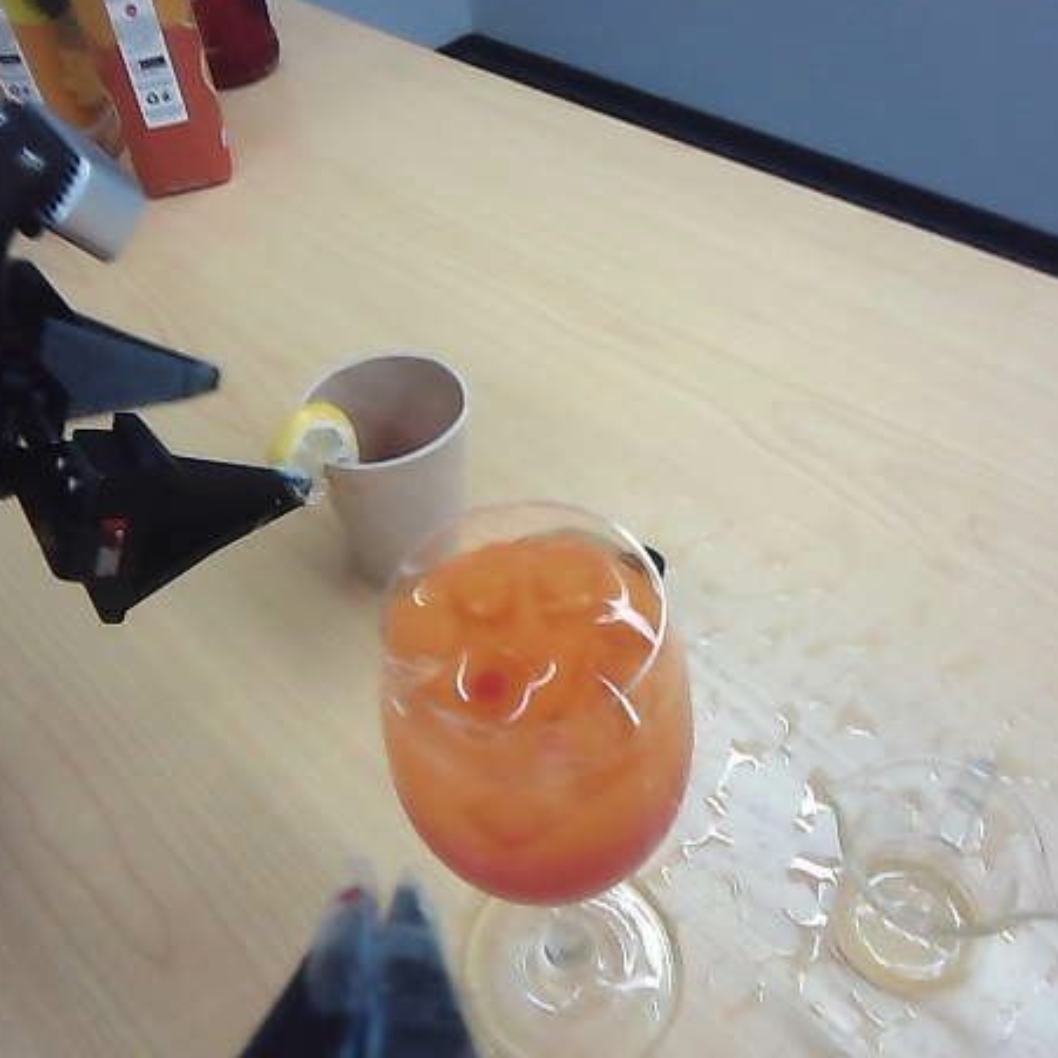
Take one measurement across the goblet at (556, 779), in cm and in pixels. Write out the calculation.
Real size ~ 6.8 cm
Edge pixels: (394, 783), (685, 777)
Size in pixels = sqrt((685 - 394)**2 + (783 - 777)**2) = 291 px
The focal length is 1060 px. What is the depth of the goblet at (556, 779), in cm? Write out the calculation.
Distance = focal length * real size / size in pixels = 1060 * 6.8 / 291 = 24.8 cm
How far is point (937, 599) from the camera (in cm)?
46.7
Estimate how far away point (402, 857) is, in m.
0.410
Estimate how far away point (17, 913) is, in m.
0.410
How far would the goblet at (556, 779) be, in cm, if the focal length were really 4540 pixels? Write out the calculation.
Distance = focal length * real size / size in pixels = 4540 * 6.8 / 291 = 106.1 cm
